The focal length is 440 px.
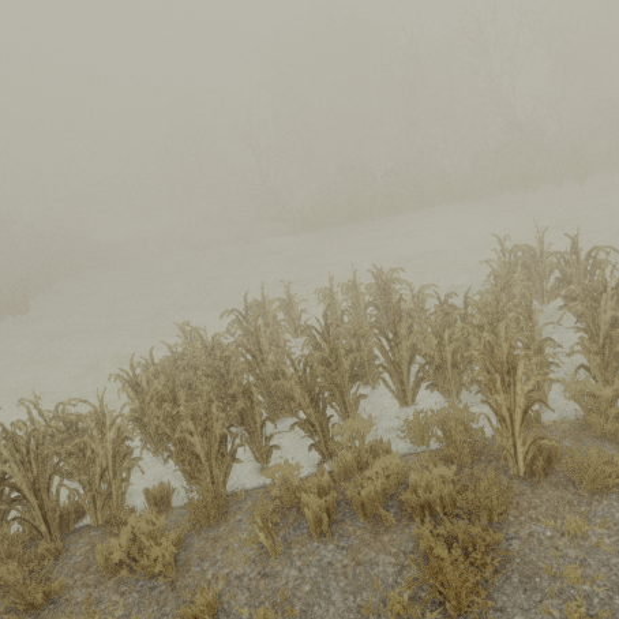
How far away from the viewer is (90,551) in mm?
5498

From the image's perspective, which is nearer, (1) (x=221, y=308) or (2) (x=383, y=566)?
(2) (x=383, y=566)

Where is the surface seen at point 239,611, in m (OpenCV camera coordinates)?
(-0.66, 2.89, 4.09)

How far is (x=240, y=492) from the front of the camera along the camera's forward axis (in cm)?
613

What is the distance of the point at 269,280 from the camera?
20.2 meters

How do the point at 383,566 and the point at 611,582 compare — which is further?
the point at 383,566

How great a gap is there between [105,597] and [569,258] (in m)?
8.77

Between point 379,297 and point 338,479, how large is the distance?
5.36 m

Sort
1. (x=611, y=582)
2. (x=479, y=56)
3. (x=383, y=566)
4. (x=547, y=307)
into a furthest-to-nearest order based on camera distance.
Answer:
1. (x=479, y=56)
2. (x=547, y=307)
3. (x=383, y=566)
4. (x=611, y=582)

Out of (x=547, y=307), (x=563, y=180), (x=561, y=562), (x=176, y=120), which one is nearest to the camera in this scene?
(x=561, y=562)

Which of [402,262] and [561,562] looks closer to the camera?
[561,562]

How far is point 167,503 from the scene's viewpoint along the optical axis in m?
6.29

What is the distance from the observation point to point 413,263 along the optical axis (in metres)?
16.7

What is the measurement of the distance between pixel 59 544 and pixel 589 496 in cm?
621

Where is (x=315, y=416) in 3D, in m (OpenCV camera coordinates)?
(0.10, 1.59, 6.41)

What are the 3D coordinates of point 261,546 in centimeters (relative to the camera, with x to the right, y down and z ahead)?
(-54, 266, 484)

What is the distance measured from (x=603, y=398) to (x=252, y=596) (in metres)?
4.43

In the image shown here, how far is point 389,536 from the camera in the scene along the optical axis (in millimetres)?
4499

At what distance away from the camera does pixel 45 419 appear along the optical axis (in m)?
7.29

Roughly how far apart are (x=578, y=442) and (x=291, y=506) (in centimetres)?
358
